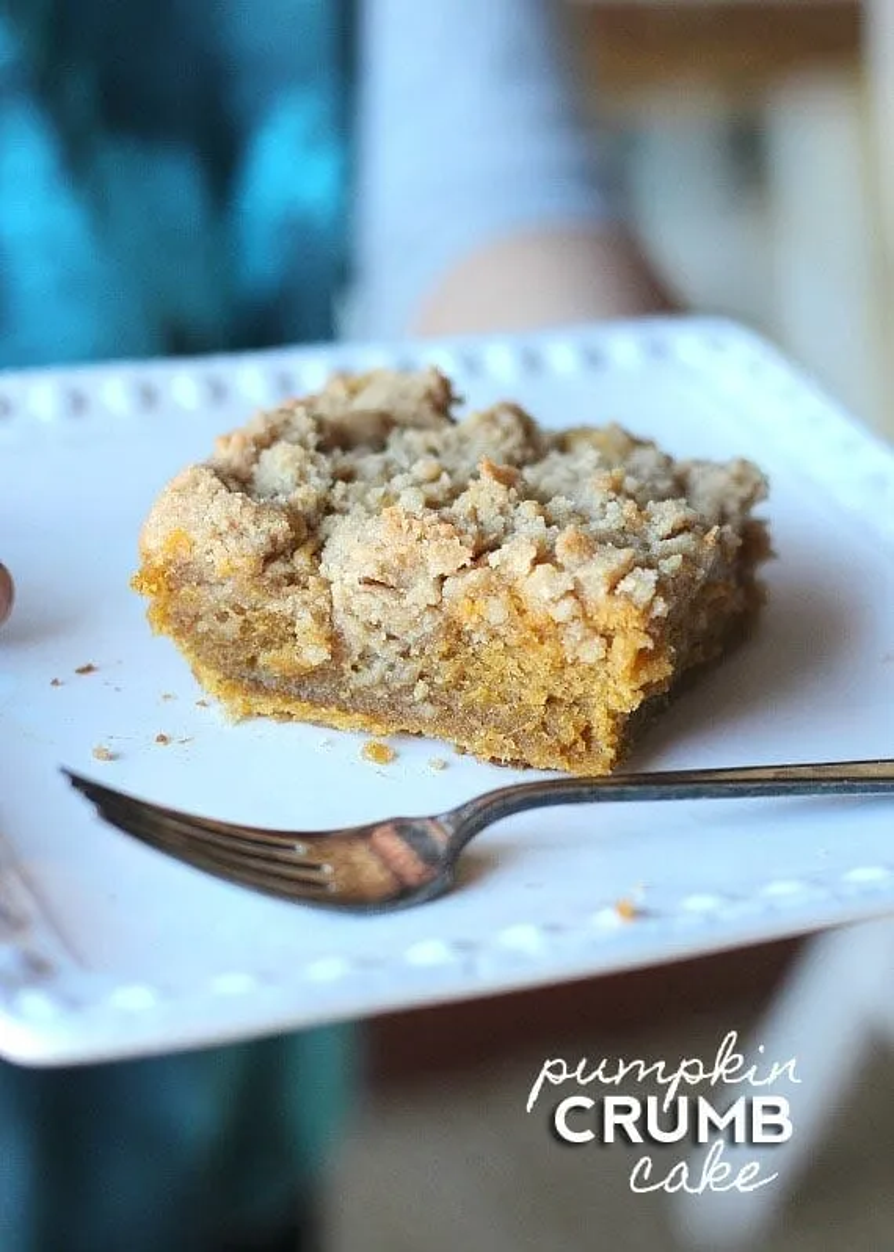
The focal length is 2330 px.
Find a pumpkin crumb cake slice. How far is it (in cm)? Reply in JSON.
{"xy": [450, 571], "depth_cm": 33.5}
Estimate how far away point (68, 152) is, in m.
0.444
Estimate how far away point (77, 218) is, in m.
0.446
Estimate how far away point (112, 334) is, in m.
0.457
